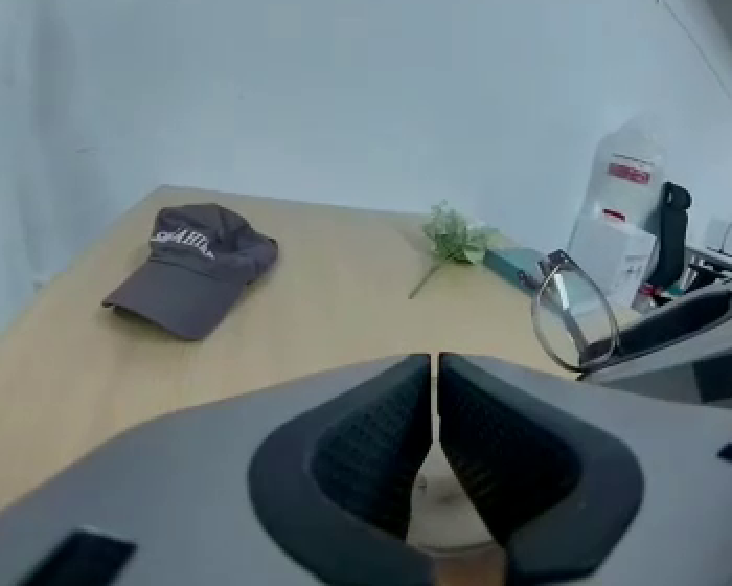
<question>For pixel <249, 44> and pixel <626, 174>, whose distance to the camera is larger?</question>
<answer>pixel <626, 174></answer>
<question>Compared with pixel <672, 289>, is pixel <620, 128> farther from the camera?</question>
<answer>nope</answer>
<question>Is the camera more than 0.2 m away from pixel <270, 296>?</question>
<answer>yep</answer>
